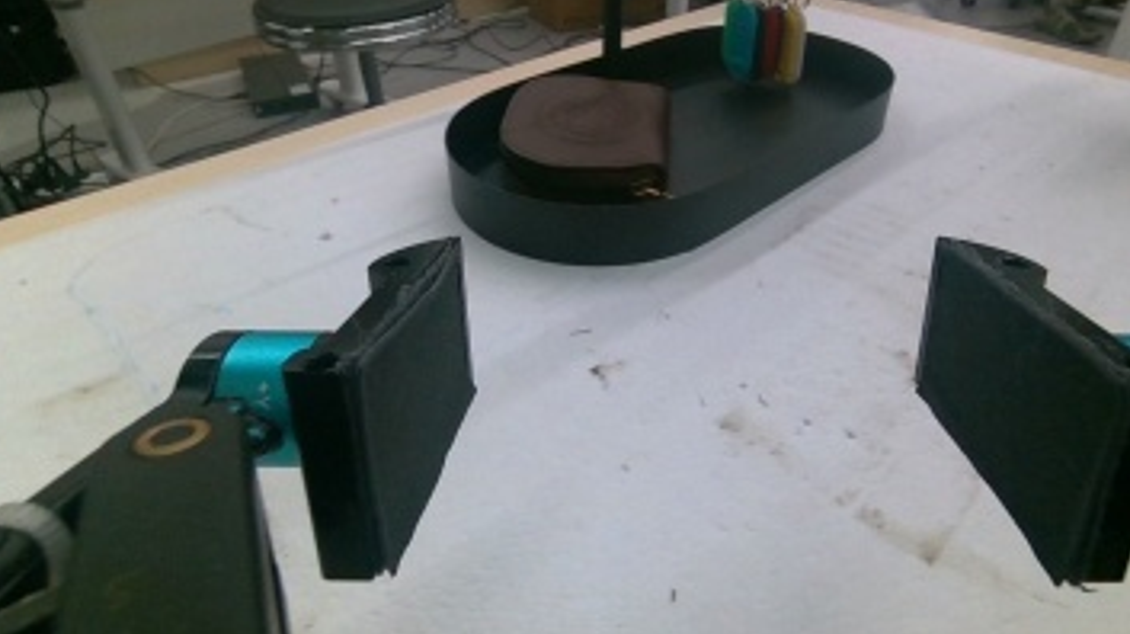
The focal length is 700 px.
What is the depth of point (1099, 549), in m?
0.072
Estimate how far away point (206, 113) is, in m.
1.966
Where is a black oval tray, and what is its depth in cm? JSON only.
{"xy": [760, 136], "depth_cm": 41.6}
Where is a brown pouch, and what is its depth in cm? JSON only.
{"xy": [584, 123], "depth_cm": 35.5}
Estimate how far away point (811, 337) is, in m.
0.268
